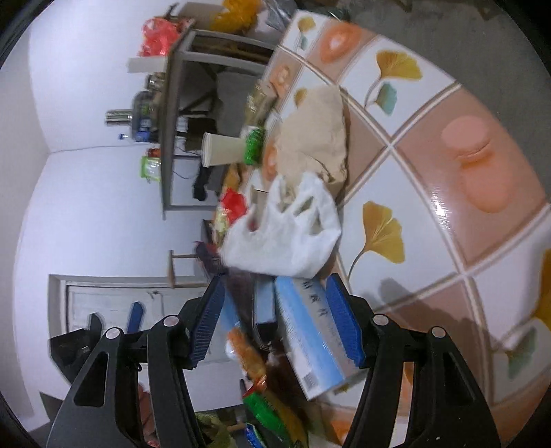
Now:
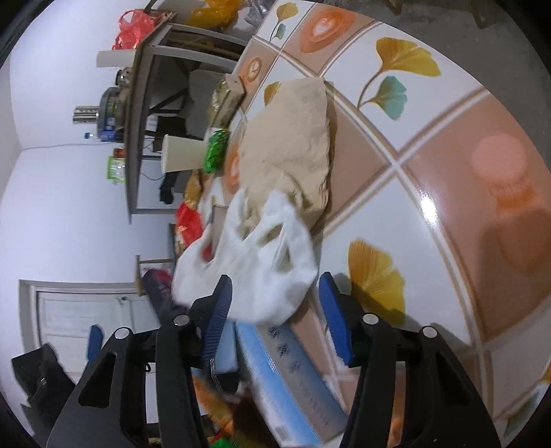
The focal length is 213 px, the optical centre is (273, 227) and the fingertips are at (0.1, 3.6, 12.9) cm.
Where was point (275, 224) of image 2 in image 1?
[308, 197]
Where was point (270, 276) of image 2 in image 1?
[305, 237]
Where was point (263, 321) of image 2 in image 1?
[299, 274]
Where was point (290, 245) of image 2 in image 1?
[319, 211]
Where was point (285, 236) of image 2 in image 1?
[315, 205]
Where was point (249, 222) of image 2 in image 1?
[287, 200]
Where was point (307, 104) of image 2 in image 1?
[328, 106]
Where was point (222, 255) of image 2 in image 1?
[266, 225]
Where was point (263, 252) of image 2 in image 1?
[299, 220]
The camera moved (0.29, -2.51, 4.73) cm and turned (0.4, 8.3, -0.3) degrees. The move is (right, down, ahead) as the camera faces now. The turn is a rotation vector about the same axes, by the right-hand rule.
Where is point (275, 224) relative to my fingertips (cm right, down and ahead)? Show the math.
In image 1: (308, 197)
Lens distortion: small
With the camera's turn undone = (308, 197) rotated by (-0.4, -8.3, 0.3) degrees = (277, 199)
Parallax in y = 199 − 224 = -25 px
Pixels from centre = 199 − 227 = -28 px
Depth = (focal length × move down − pixels from centre × move ahead) ÷ parallax = (213 × (-2.51) − (-28) × 4.73) ÷ (-25) = (-534.63 − (-132.44)) ÷ (-25) = -402.19 ÷ (-25) = 16.1 cm
Right of the camera = (x − centre x) × depth ÷ focal length = (275 − 273) × 16.1 ÷ 213 = 0.2 cm
Down from the camera = (y − centre y) × depth ÷ focal length = (224 − 227) × 16.1 ÷ 213 = -0.2 cm
From the fingertips = (right, down, depth) − fingertips = (0.2, -0.2, 16.1) − (0.1, 3.6, 12.9) = (0.1, -3.8, 3.2) cm
Between the fingers? no
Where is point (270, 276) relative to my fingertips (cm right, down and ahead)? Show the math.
In image 1: (305, 237)
Lens distortion: small
With the camera's turn undone = (305, 237) rotated by (-0.4, -8.3, 0.3) degrees = (274, 238)
Parallax in y = 238 − 276 = -38 px
Pixels from centre = 238 − 227 = 11 px
Depth = (focal length × move down − pixels from centre × move ahead) ÷ parallax = (213 × (-2.51) − 11 × 4.73) ÷ (-38) = (-534.63 − 52.03) ÷ (-38) = -586.66 ÷ (-38) = 15.4 cm
Right of the camera = (x − centre x) × depth ÷ focal length = (270 − 273) × 15.4 ÷ 213 = -0.2 cm
Down from the camera = (y − centre y) × depth ÷ focal length = (276 − 227) × 15.4 ÷ 213 = 3.5 cm
From the fingertips = (right, down, depth) − fingertips = (-0.2, 3.5, 15.4) − (0.1, 3.6, 12.9) = (-0.3, -0.1, 2.5) cm
Between the fingers? no
